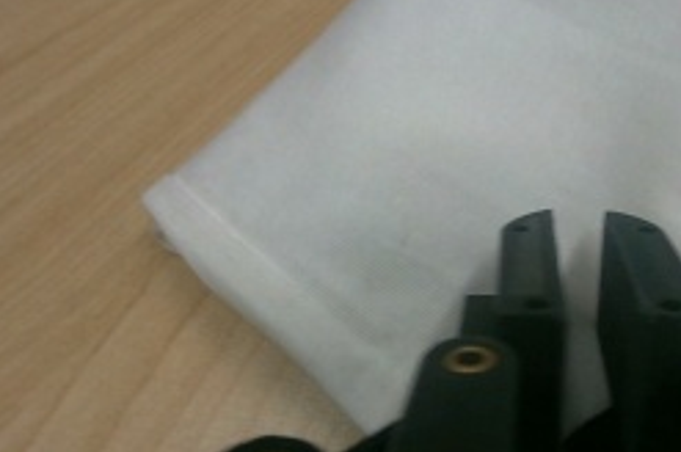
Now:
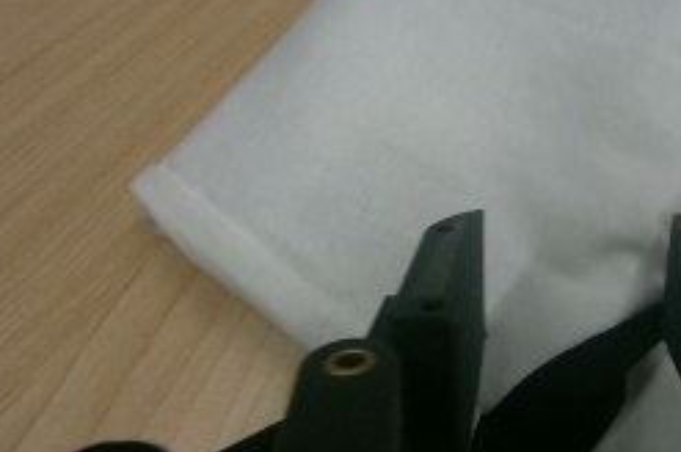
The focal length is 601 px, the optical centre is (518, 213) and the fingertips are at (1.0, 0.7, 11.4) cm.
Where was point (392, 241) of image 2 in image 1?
[433, 279]
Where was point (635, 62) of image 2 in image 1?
out of view
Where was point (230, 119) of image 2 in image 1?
[250, 129]
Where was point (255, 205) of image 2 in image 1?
[281, 230]
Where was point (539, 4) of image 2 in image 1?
[588, 24]
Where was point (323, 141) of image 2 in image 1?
[358, 164]
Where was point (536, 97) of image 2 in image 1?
[583, 125]
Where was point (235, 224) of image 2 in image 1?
[259, 250]
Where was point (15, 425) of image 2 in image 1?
out of view
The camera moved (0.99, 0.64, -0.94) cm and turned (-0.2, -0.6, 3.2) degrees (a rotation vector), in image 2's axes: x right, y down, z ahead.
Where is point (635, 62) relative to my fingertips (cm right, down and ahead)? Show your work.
Match in image 1: out of view, so can't triangulate
Estimated depth ≈ 13.8 cm
Right of the camera = (x - centre x) × depth / focal length = (635 - 518) × 13.8 / 601 = 2.7 cm
Down from the camera = (y - centre y) × depth / focal length = (62 - 213) × 13.8 / 601 = -3.5 cm
From the fingertips = (right, down, depth) - fingertips = (2.7, -3.5, 13.8) - (1.0, 0.7, 11.4) = (1.7, -4.2, 2.4) cm
If I closed now, would that point be between the fingertips? no
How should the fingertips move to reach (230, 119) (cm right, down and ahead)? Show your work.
Match in image 1: (250, 129)
Lens distortion: small
Without the rotation = (250, 129) rotated by (0.2, 0.6, -3.2) degrees = (253, 142)
Shift in x = 253 - 230 = 23 px
Pixels from centre = 253 - 518 = -265 px
Depth = (focal length × move right - pixels from centre × move ahead) / shift = (601 × 0.99 - (-265) × (-0.94)) / 23 = (594.99 - 249.1) / 23 = 345.89 / 23 = 15.0 cm
Right of the camera = (x - centre x) × depth / focal length = (230 - 518) × 15.0 / 601 = -7.2 cm
Down from the camera = (y - centre y) × depth / focal length = (119 - 213) × 15.0 / 601 = -2.3 cm
From the fingertips = (right, down, depth) - fingertips = (-7.2, -2.3, 15.0) - (1.0, 0.7, 11.4) = (-8.2, -3.0, 3.6) cm
If I closed now, would that point be between the fingertips? no
